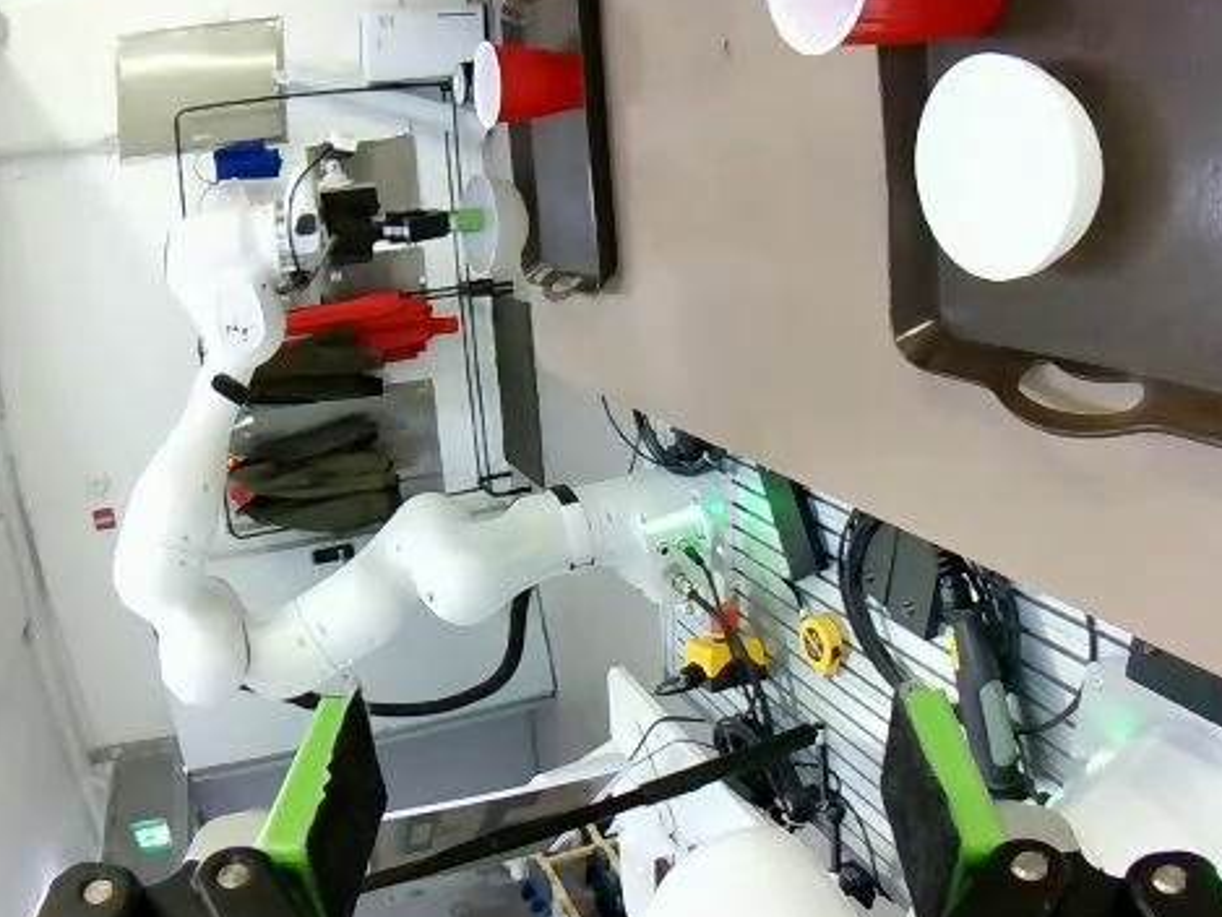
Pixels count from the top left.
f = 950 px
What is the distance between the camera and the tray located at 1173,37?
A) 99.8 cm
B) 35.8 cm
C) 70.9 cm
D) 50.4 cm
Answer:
B
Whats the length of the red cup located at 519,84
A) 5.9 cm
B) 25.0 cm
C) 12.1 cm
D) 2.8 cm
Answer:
C
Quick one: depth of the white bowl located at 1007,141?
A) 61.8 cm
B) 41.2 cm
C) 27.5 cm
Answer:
B
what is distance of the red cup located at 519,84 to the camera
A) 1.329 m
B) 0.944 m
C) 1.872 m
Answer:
B
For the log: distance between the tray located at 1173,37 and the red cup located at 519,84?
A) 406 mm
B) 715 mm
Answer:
B
